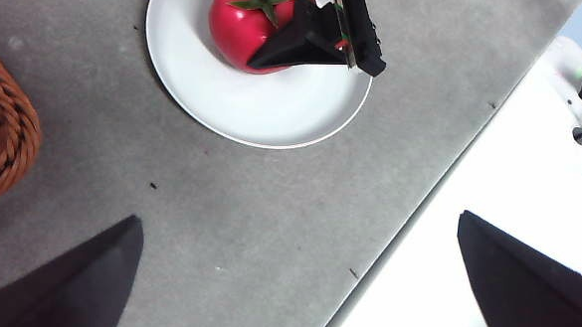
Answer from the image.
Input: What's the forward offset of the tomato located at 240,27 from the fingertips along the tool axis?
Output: Approx. 20.4 centimetres
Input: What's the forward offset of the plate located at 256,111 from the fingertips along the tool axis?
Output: Approx. 22.5 centimetres
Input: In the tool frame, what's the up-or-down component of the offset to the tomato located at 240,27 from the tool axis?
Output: Up: 2.1 centimetres
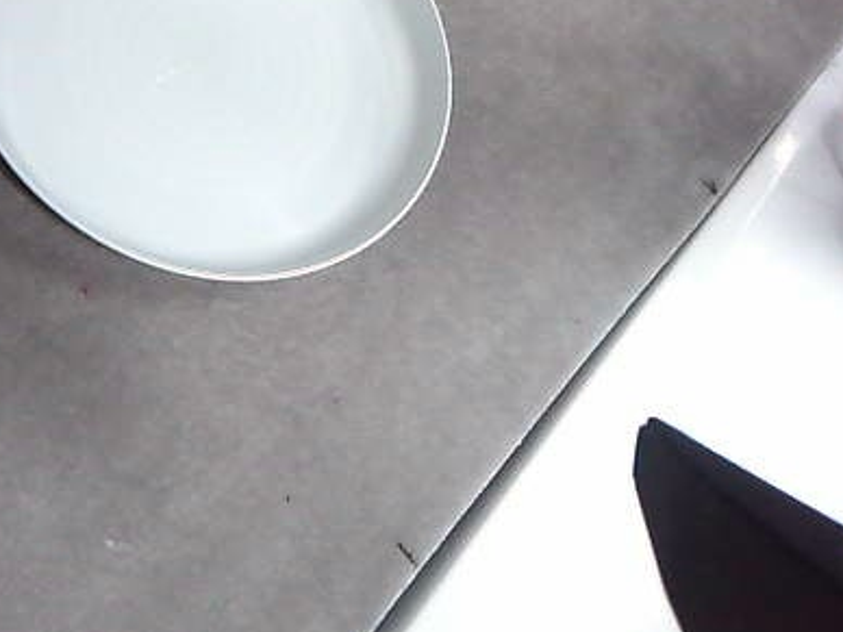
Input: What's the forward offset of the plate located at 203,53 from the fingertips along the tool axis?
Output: Approx. 26.4 centimetres
